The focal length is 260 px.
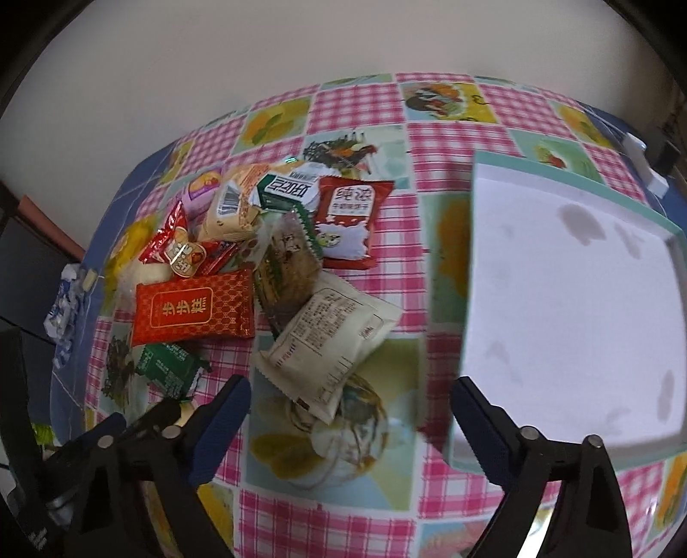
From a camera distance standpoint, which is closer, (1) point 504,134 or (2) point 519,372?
(2) point 519,372

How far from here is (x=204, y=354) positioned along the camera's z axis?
0.195 m

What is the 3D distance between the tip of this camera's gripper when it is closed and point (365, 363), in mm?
38

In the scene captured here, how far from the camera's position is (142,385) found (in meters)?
0.198

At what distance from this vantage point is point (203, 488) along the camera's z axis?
0.149m

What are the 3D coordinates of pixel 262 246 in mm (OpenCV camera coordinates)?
(-77, -50, 225)

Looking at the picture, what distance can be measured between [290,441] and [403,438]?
0.073 m

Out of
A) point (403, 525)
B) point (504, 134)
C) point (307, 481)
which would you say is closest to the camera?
point (403, 525)

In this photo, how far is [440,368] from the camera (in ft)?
0.504

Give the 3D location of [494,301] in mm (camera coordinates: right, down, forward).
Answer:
(98, -1, 158)

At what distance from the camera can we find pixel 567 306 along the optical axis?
0.141 m

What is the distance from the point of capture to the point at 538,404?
125 millimetres

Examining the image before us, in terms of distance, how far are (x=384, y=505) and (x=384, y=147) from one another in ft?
1.016

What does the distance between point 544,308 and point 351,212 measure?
6.08 inches

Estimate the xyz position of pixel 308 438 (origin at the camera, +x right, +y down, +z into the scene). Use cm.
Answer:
(-2.5, 8.8, 15.4)

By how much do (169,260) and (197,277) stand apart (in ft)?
0.097

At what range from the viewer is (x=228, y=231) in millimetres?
212

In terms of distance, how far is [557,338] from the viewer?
13.6 cm

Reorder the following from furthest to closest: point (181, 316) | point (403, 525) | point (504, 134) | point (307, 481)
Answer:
point (504, 134) > point (181, 316) > point (307, 481) > point (403, 525)

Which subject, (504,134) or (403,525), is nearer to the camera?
(403,525)

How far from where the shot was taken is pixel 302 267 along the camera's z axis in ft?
0.509

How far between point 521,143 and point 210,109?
541mm

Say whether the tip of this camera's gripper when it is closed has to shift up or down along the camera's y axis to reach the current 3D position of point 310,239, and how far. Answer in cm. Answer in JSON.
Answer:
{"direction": "up", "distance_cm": 7.7}

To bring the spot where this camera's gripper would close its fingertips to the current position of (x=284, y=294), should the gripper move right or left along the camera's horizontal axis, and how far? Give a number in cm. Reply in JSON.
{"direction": "left", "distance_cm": 4.1}

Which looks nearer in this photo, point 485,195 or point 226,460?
point 226,460

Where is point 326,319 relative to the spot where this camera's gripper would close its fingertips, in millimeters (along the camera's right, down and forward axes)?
(-14, -26, 33)

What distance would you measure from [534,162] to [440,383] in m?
0.199
